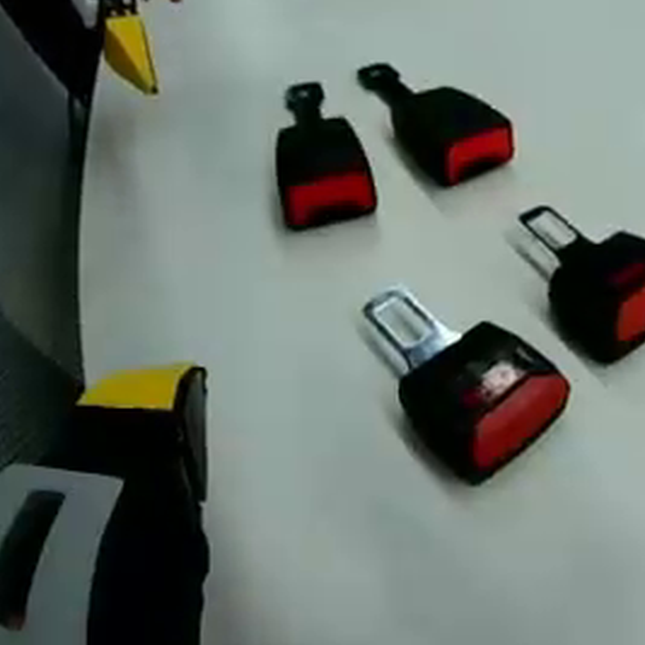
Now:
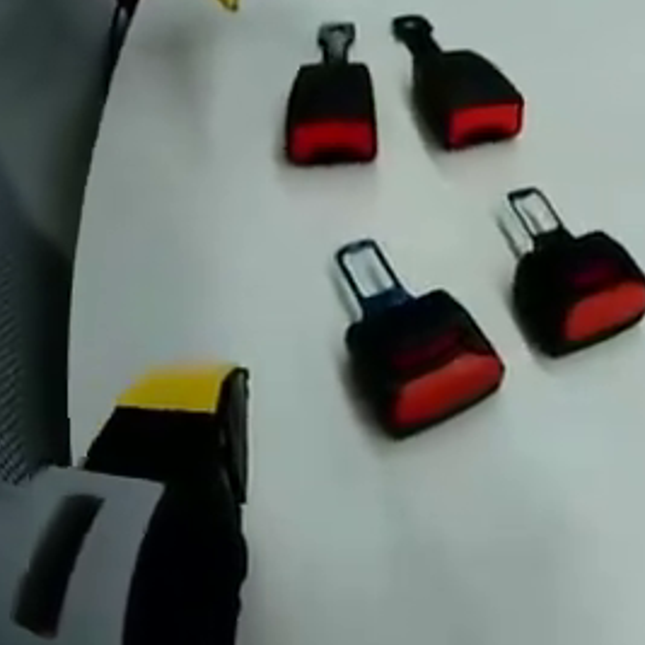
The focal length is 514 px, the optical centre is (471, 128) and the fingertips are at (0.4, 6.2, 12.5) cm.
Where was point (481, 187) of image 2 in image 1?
[490, 215]
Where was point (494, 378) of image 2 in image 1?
[562, 396]
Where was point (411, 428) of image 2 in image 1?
[490, 468]
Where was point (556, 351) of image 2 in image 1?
[610, 357]
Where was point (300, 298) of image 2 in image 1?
[336, 361]
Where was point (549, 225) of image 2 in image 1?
[568, 238]
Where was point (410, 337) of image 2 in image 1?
[467, 376]
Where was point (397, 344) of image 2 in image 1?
[456, 385]
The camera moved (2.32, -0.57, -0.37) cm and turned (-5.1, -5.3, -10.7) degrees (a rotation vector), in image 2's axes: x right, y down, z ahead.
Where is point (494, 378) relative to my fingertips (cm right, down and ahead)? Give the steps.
Match in image 1: (562, 396)
Lens distortion: large, but it mostly cancels out here
Corrected for the turn = (562, 396) rotated by (5.1, 5.3, 10.7) degrees = (560, 360)
Disparity in x = 560 − 494 = 66 px
Pixels from centre = 560 − 471 = 89 px
Depth = (focal length × move right − pixels from centre × move ahead) ÷ disparity = (514 × 2.32 − 89 × (-0.37)) ÷ 66 = (1192.48 − (-32.93)) ÷ 66 = 1225.41 ÷ 66 = 18.6 cm
Right of the camera ≈ 0.9 cm
Down from the camera ≈ 9.9 cm
Offset = (right, down, depth) − fingertips = (0.9, 9.9, 18.6) − (0.4, 6.2, 12.5) = (0.5, 3.7, 6.1) cm
Would closing now pinch that exact spot? no
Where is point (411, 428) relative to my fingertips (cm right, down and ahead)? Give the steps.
Match in image 1: (490, 468)
Lens distortion: large, but it mostly cancels out here
Corrected for the turn = (490, 468) rotated by (5.1, 5.3, 10.7) degrees = (479, 409)
Disparity in x = 479 − 411 = 68 px
Pixels from centre = 479 − 471 = 8 px
Depth = (focal length × move right − pixels from centre × move ahead) ÷ disparity = (514 × 2.32 − 8 × (-0.37)) ÷ 68 = (1192.48 − (-2.96)) ÷ 68 = 1195.44 ÷ 68 = 17.6 cm
Right of the camera ≈ -2.3 cm
Down from the camera ≈ 11.8 cm
Offset = (right, down, depth) − fingertips = (-2.3, 11.8, 17.6) − (0.4, 6.2, 12.5) = (-2.7, 5.6, 5.1) cm
Would closing now pinch that exact spot? no
